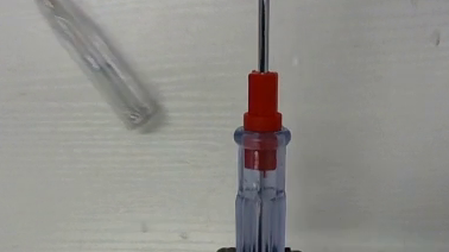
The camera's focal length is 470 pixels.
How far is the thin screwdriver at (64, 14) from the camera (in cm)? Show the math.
Actual size: about 1.3 cm
Edge pixels: (51, 25), (76, 5)
Apparent size = sqrt((76 - 51)^2 + (25 - 5)^2) = 32 px
Depth = focal length * actual size / apparent size = 470 * 1.3 / 32 = 19.1 cm
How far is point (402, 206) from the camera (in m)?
0.190
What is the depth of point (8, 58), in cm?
18.9
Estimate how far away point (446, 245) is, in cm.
19.2
